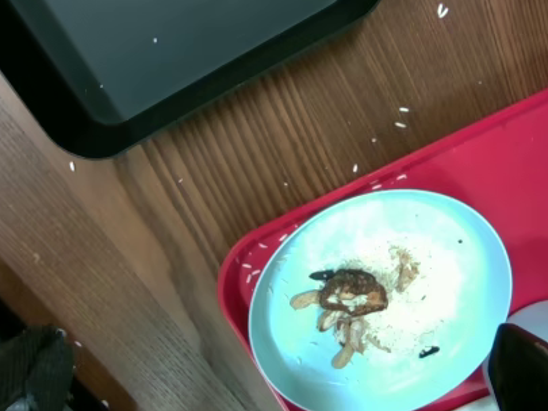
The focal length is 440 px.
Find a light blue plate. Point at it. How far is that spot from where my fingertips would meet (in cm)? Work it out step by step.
Where the fingertips would meet: pixel (277, 347), depth ≈ 9.5 cm
Light blue plate: pixel (363, 392), depth ≈ 33.4 cm
Ahead = object depth - fingertip depth = 33.4 - 9.5 = 23.9 cm
Right of the fingertips ≈ 6.3 cm
Down from the fingertips ≈ 12.0 cm
Total distance = √(ahead² + right² + down²) = √(23.9² + 6.3² + 12.0²) = 27.5 cm
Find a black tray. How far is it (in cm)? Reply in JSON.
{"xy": [71, 108], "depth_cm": 24.2}
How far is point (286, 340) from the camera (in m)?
0.313
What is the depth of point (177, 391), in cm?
32.7
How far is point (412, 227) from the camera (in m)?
0.295
